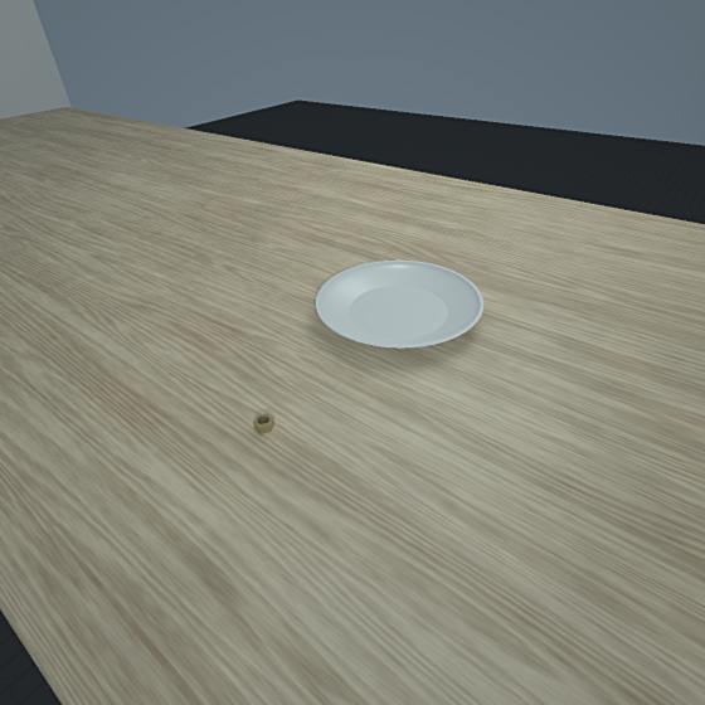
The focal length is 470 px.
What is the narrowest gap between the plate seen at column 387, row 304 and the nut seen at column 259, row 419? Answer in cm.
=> 10
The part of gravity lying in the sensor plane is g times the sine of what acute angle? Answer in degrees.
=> 52
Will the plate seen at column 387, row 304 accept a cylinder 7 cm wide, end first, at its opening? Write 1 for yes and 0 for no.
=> 1
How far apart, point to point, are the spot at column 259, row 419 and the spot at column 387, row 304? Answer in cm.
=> 19
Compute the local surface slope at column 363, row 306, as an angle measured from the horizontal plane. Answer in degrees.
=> 0
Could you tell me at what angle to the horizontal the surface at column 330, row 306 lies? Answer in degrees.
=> 26
